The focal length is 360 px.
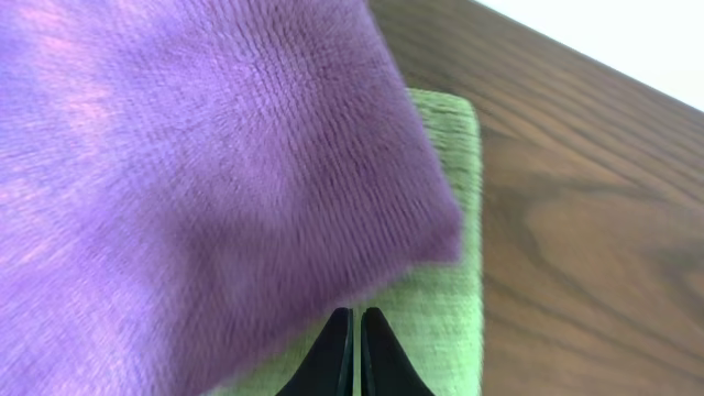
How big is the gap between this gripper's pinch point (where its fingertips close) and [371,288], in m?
0.03

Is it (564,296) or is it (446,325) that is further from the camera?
(564,296)

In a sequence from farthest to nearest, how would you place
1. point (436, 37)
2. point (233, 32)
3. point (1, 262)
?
point (436, 37)
point (233, 32)
point (1, 262)

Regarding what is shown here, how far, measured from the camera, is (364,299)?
0.13 meters

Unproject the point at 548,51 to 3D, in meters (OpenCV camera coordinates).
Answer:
(0.108, -0.082, 0.197)

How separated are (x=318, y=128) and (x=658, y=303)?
214 mm

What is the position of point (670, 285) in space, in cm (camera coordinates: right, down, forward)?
(18.0, 5.0, 20.2)

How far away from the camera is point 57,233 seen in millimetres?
101

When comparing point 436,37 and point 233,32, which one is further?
point 436,37

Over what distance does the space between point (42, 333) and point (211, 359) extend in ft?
0.15

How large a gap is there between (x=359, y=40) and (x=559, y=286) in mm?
155

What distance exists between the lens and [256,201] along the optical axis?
118 millimetres

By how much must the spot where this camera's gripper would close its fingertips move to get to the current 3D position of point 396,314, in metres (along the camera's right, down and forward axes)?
(0.016, 0.007, 0.030)

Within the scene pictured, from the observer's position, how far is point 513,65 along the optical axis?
19.0 cm

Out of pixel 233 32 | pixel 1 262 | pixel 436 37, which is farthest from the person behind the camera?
pixel 436 37

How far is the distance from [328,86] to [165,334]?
97mm

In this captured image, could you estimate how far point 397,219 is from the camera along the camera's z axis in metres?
0.13

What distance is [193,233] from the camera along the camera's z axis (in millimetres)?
112

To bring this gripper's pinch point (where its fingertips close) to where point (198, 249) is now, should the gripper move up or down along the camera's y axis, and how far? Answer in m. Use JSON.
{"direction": "up", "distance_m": 0.018}

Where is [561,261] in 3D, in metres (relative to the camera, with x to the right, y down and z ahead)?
(0.107, 0.032, 0.185)

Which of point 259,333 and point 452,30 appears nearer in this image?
point 259,333

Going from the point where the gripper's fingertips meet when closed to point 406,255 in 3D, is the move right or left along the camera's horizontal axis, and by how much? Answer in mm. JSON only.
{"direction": "right", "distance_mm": 19}

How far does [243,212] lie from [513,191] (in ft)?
0.44

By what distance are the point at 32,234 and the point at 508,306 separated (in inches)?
7.35

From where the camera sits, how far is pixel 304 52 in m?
0.13

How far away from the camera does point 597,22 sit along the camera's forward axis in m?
0.20

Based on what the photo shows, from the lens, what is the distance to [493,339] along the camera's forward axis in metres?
0.17
